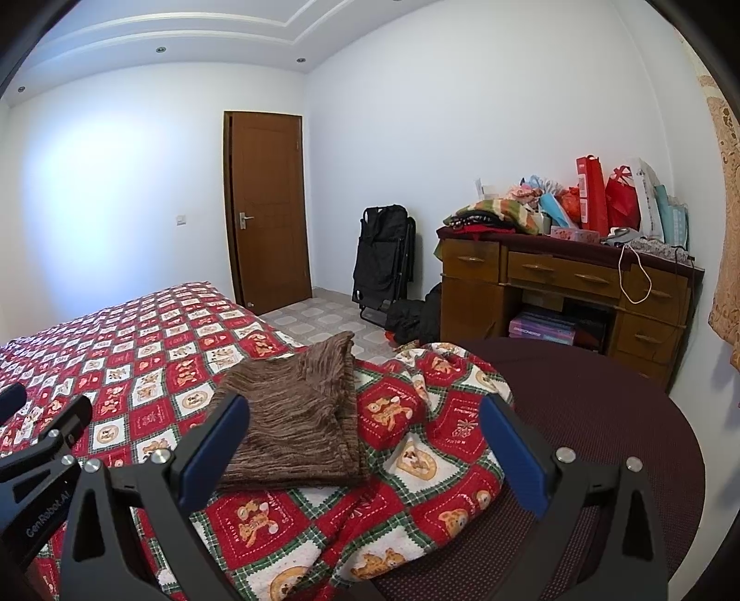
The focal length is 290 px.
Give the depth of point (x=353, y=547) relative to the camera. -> 0.17m, roughly.
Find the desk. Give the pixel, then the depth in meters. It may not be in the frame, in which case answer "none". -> (x=564, y=287), 0.87m
